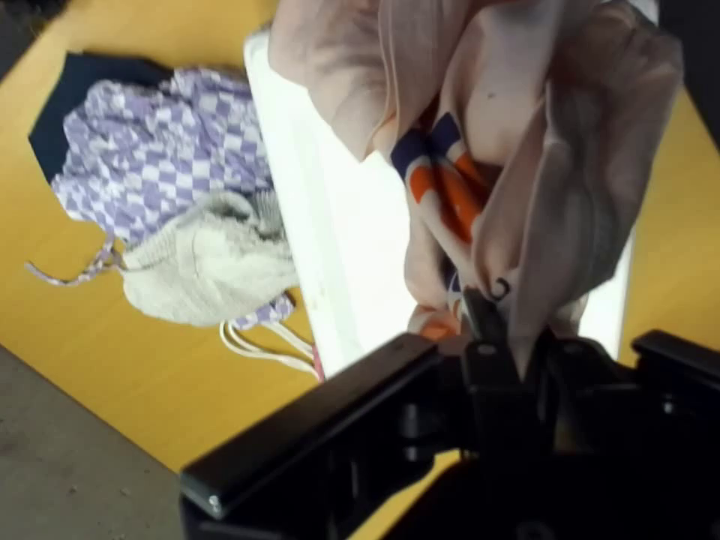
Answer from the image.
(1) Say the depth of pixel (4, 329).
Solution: 815mm
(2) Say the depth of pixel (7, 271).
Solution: 753mm
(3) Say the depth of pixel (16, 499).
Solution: 764mm
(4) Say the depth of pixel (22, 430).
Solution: 810mm
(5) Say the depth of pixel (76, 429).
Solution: 860mm
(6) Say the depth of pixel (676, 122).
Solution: 498mm
